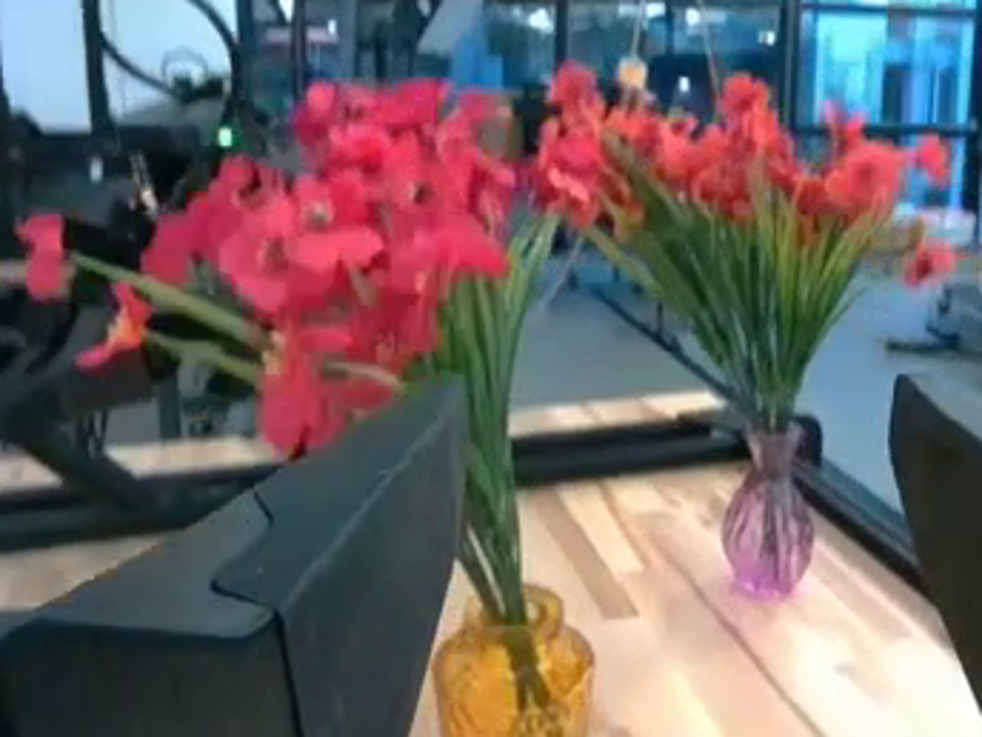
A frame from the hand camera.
How deep is the yellow vase relative to the fingertips, in the gripper's pointing direction? Tell me briefly.
Answer: 8.5 inches forward.
Relative to my fingertips, how far to the side is the yellow vase? Tell me briefly.
Answer: Should be 2.2 inches left.
in gripper frame, up/down to the yellow vase? Answer in a sentence.
Answer: That's 10.0 inches down, gripper frame.
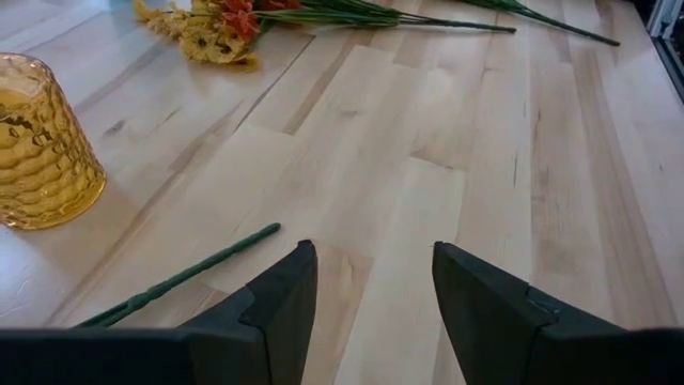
How deep is the yellow vase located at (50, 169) relative to the fingertips, in the gripper's pointing direction? Tell me briefly.
Answer: 3.2 inches forward.
Relative to my fingertips, how far to the side is the red-orange flower located at (241, 20)? Tell me briefly.
Answer: Should be 4.3 inches left.
in gripper frame, up/down to the yellow vase? Answer in a sentence.
Answer: That's 0.2 inches up, gripper frame.
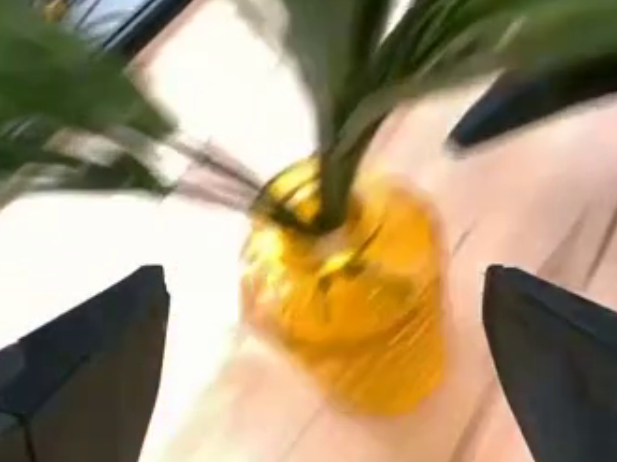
How deep is the yellow vase relative to the fingertips, in the gripper's pointing direction? Tell me briefly.
Answer: 2.7 inches forward.
Relative to my fingertips, how far to the side is the yellow vase? Tell me briefly.
Answer: Should be 0.4 inches right.
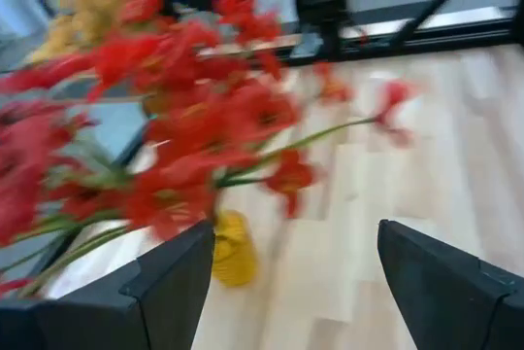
How deep is the yellow vase relative to the fingertips, in the gripper's pointing direction? Tell me briefly.
Answer: 8.0 inches forward.
Relative to my fingertips, how far to the side is the yellow vase? Tell me briefly.
Answer: Should be 2.0 inches left.
